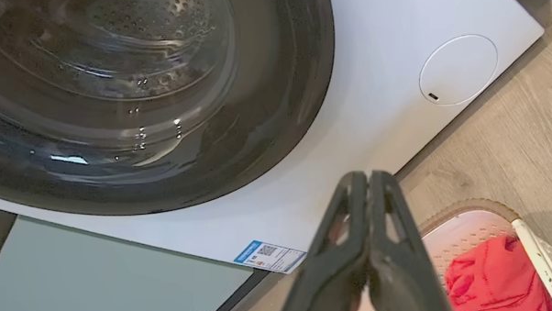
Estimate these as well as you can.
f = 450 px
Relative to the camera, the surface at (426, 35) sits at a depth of 52.0 centimetres.
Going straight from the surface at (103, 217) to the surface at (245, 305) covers 44.2 centimetres.
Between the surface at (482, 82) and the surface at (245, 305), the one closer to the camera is the surface at (482, 82).
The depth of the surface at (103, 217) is 69.4 centimetres.
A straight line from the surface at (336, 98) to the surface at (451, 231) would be 22.0 centimetres long.
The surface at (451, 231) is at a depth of 45.7 centimetres.
